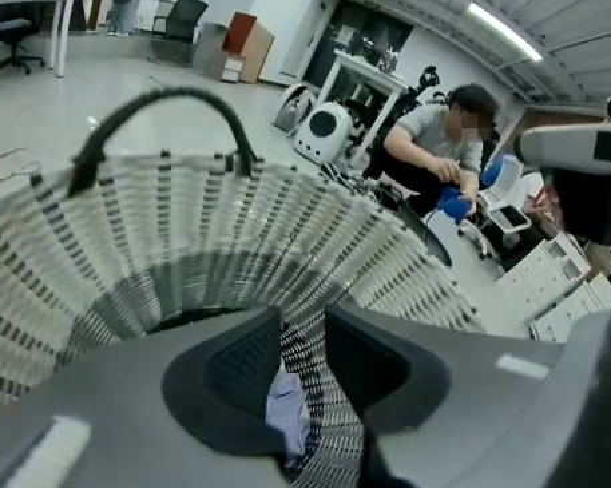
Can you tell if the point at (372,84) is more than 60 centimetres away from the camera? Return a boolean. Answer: True
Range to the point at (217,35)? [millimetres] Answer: Approximately 1708 millimetres.
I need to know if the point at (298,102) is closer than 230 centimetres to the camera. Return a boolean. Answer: True
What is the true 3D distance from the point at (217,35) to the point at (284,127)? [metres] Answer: Approximately 2.107 metres.
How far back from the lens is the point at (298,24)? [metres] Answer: Approximately 2.461 metres.
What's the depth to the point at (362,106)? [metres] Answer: Approximately 1.599 metres.
